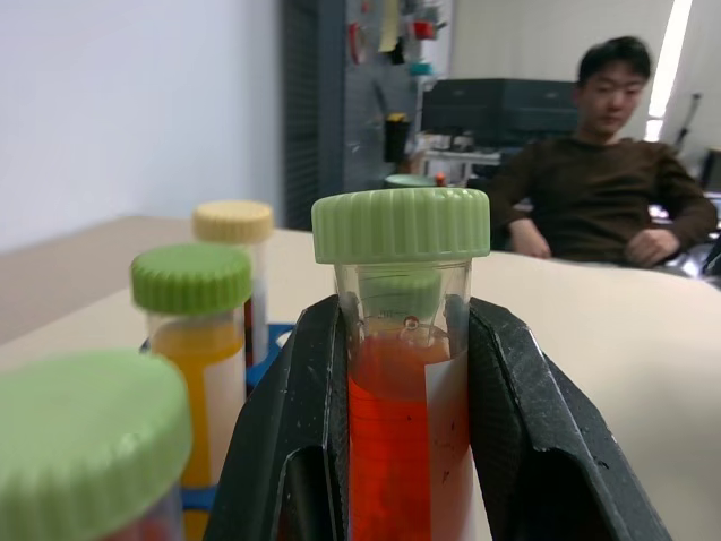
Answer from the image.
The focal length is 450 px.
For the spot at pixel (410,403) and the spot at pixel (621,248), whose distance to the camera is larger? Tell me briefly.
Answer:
The spot at pixel (621,248), it's more distant.
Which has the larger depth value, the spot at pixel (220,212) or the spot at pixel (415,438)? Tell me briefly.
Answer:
The spot at pixel (220,212).
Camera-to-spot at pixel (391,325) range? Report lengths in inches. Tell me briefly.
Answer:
Looks like 3.1 inches.
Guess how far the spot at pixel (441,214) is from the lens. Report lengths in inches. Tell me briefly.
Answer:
Roughly 2.9 inches from the viewpoint.
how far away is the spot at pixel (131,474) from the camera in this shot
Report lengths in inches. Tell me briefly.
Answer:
Its depth is about 3.3 inches.
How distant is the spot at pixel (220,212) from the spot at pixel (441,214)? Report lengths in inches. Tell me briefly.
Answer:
Somewhere around 6.9 inches.
